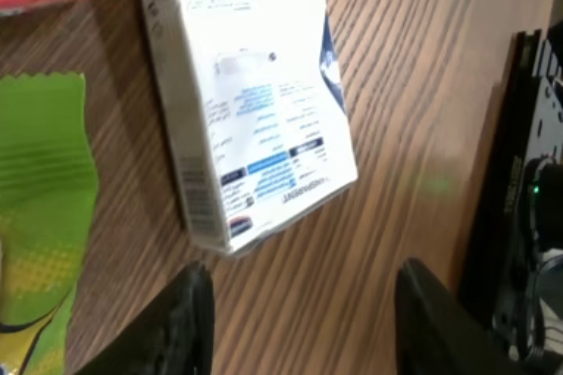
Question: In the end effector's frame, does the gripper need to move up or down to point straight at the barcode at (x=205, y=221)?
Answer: down

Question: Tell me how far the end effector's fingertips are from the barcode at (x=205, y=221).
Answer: 0.083 m

